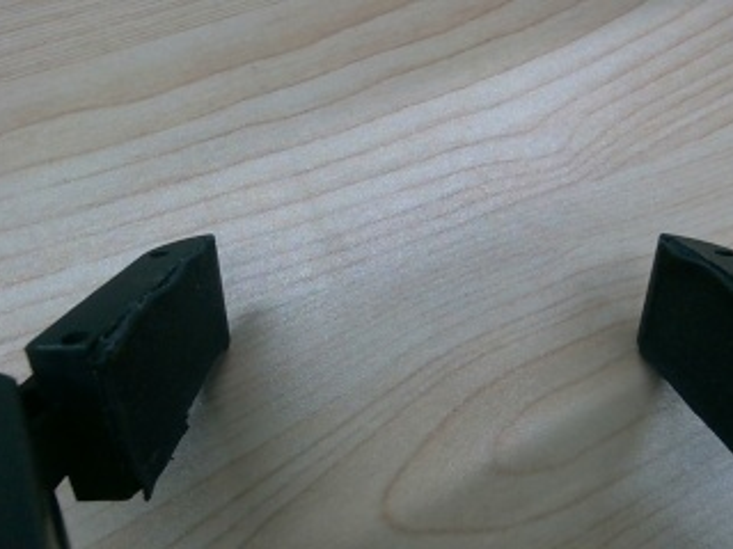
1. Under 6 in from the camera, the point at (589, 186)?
yes
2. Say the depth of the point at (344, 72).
131 mm
